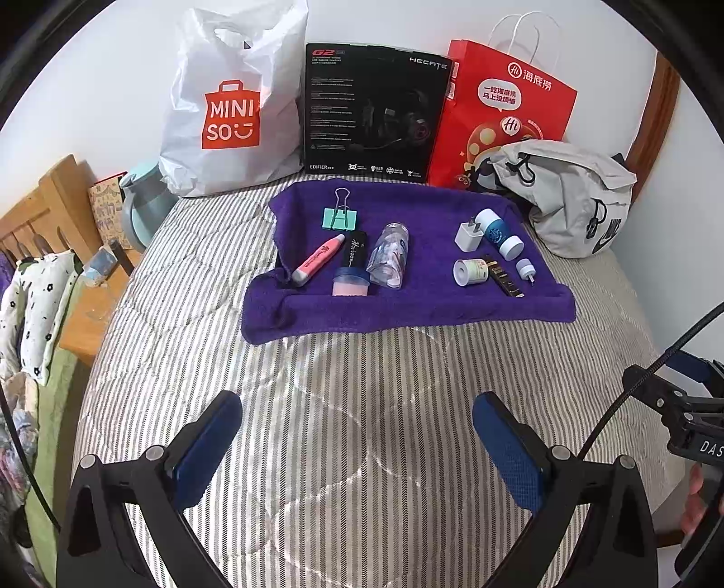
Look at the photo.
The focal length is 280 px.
> Please verify whether the lens is less than 400 millimeters from point (x=502, y=507). Write 1 for yes and 0 for no.
1
> Please verify whether the lens is less than 700 millimeters from point (x=473, y=154). Write 1 for yes and 0 for no.
1
> Please verify whether the lens is less than 400 millimeters from point (x=453, y=401). Write 1 for yes and 0 for no.
1
> Please verify whether the lens is less than 160 millimeters from point (x=153, y=270). Write 1 for yes and 0 for no.
0
> Please verify whether the lens is less than 300 millimeters from point (x=353, y=125). Write 1 for yes and 0 for no.
0
> Please verify whether the lens is less than 200 millimeters from point (x=457, y=193). Write 1 for yes and 0 for no.
0
> Measure how far point (x=473, y=154) and point (x=502, y=507) are from each other. (in mm)
The segment joining point (x=473, y=154) and point (x=502, y=507) has a length of 473 millimeters.
